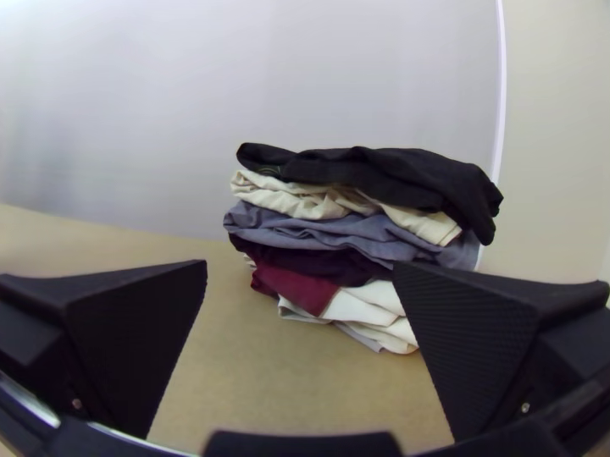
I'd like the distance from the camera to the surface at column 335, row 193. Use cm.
31.2
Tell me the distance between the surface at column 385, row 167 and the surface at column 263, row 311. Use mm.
226
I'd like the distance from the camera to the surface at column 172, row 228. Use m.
0.635
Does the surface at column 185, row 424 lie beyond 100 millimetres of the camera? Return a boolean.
true
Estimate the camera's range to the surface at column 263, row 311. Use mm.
357
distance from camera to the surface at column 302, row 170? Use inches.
12.3
